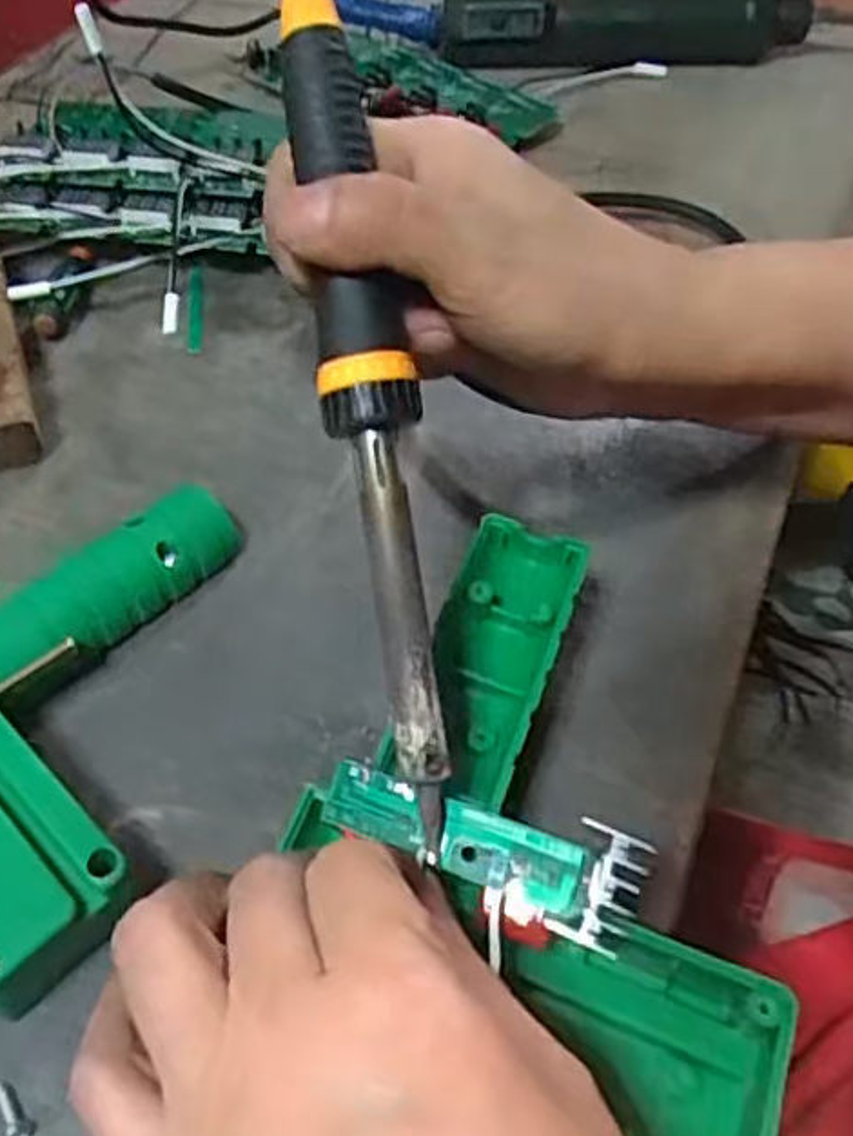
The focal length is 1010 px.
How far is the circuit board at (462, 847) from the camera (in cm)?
24.5
